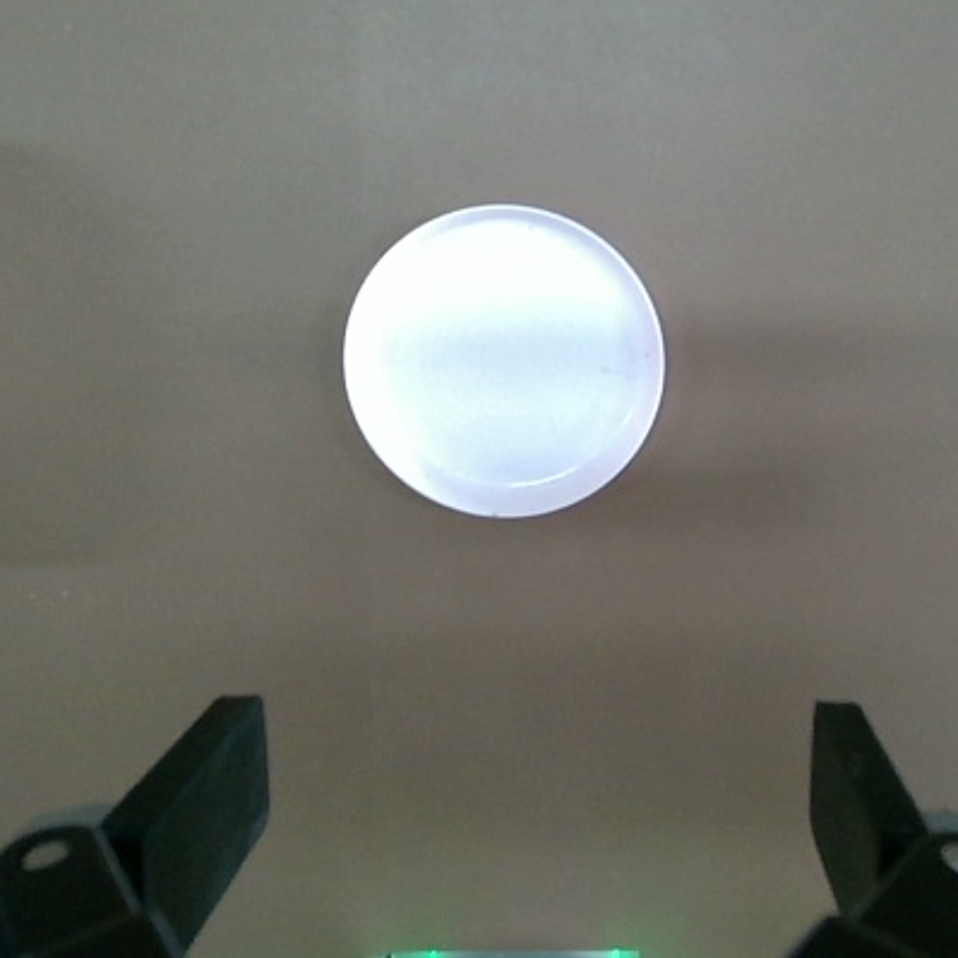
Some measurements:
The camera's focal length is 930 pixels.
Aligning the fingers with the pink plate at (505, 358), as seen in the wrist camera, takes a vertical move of 3.0 cm up.
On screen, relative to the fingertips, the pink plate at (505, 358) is higher.
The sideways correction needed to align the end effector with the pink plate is 4.8 cm left.
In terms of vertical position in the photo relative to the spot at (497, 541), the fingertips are further down.
